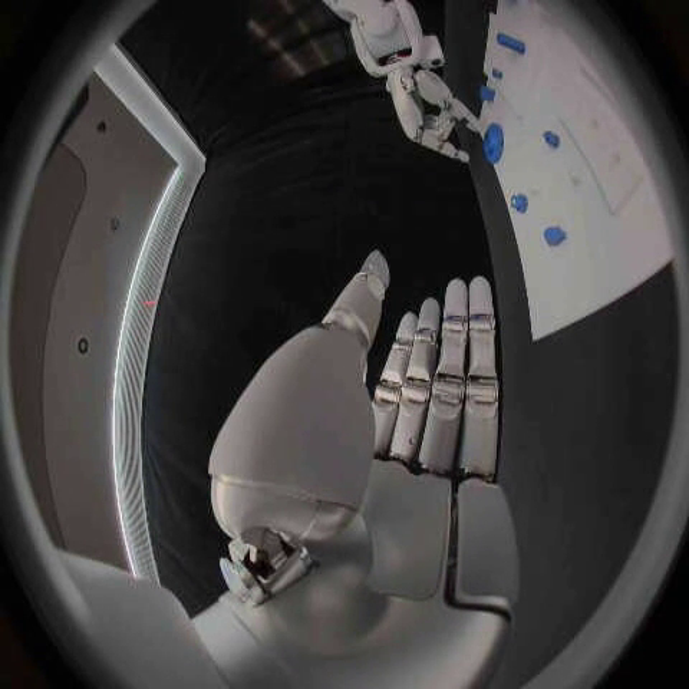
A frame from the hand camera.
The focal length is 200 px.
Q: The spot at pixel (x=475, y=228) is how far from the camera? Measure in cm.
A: 57.3 centimeters
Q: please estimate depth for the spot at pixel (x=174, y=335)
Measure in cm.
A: 77.7 centimeters
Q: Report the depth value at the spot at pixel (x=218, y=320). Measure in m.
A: 0.744 meters
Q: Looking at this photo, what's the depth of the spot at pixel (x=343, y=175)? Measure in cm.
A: 77.7 centimeters
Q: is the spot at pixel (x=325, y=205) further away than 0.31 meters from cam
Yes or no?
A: yes
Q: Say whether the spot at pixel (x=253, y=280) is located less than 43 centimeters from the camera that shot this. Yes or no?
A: no
